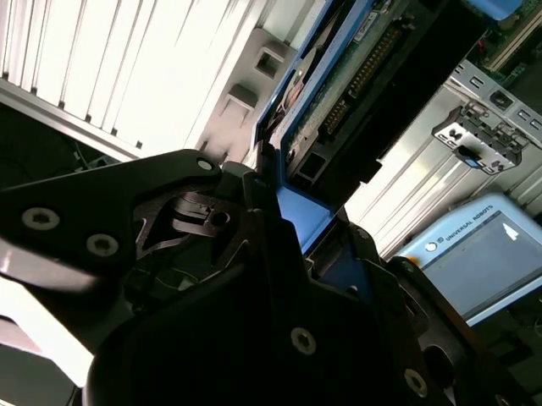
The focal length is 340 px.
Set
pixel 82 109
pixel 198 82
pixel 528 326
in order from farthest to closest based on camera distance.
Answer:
pixel 528 326 > pixel 82 109 > pixel 198 82

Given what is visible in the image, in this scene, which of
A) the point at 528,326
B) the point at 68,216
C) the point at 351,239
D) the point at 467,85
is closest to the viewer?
the point at 68,216

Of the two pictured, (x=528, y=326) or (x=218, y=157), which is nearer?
(x=218, y=157)

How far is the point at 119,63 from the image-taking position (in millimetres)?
438

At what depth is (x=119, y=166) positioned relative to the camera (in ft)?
0.295

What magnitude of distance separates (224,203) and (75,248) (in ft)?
0.167

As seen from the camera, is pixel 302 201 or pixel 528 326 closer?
pixel 302 201

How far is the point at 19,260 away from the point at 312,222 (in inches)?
3.83

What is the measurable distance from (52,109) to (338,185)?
1.637 ft

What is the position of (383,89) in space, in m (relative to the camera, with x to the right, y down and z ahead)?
(0.038, -0.038, 0.112)

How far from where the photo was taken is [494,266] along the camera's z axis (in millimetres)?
539

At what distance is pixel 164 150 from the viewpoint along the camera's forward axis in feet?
1.646

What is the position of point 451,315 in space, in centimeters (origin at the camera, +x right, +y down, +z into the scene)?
(5.8, 3.7, 10.7)

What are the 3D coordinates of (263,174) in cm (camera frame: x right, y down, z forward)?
(-0.2, -1.0, 12.9)

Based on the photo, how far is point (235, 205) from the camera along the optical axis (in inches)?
4.38

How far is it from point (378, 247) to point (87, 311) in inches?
21.85

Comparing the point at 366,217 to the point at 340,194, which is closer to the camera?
the point at 340,194

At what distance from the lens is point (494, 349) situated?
1882mm

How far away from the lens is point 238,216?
0.371ft

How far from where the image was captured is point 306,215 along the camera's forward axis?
0.440ft

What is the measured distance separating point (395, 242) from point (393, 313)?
1.666 ft

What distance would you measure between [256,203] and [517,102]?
0.279 m

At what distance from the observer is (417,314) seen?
11.0cm
